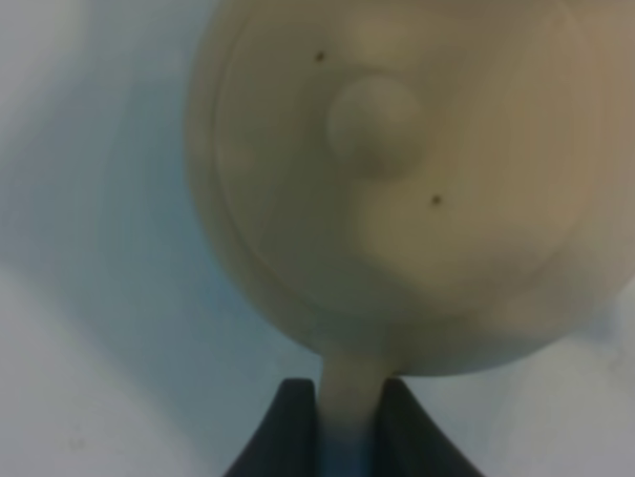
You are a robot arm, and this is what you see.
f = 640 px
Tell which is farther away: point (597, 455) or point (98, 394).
point (98, 394)
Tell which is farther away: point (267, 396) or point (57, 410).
point (57, 410)
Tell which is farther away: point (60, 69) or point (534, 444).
point (60, 69)
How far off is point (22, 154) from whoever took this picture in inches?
8.4in
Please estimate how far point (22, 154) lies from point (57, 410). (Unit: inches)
3.5in
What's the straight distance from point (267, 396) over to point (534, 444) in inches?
3.0in
